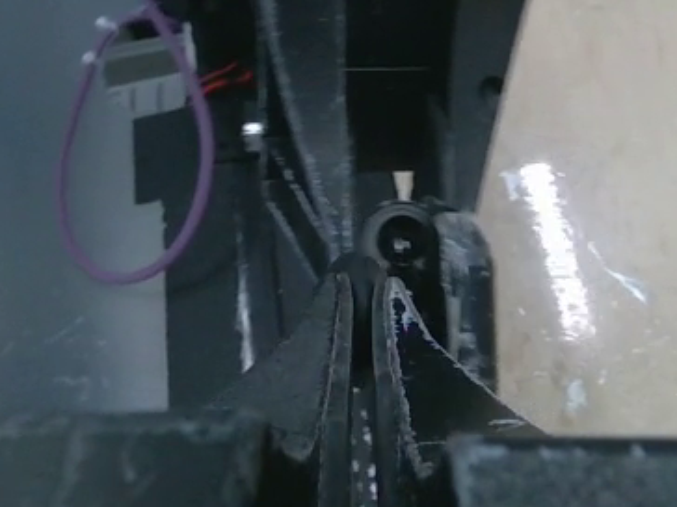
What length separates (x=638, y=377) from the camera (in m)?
0.389

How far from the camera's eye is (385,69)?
223mm

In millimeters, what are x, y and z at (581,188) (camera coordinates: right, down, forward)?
(146, -39, 432)

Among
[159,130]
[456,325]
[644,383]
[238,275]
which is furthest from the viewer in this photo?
[159,130]

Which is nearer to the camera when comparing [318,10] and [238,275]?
[318,10]

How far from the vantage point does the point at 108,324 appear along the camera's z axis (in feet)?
1.463

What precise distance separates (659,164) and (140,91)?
343mm

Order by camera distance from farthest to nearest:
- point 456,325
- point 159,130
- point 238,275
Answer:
point 159,130
point 238,275
point 456,325

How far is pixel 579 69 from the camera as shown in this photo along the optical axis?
1.514 feet

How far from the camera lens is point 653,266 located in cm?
40.9

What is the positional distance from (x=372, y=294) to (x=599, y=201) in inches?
13.14

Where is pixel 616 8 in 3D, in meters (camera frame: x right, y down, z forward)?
(0.188, -0.165, 0.474)

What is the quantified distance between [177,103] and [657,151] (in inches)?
12.27

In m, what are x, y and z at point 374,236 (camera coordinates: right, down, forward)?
(0.010, -0.005, 0.205)

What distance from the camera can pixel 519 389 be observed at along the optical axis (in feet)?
1.305

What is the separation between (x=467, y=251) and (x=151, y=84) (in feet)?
1.229

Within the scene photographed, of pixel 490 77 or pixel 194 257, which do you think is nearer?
pixel 490 77

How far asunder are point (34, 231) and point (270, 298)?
16.7 cm

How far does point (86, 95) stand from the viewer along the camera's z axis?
20.15 inches

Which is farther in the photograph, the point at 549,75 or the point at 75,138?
the point at 75,138

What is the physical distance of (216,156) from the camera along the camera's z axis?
0.470 m

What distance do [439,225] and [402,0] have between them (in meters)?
0.067

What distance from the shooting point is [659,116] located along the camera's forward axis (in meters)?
0.441
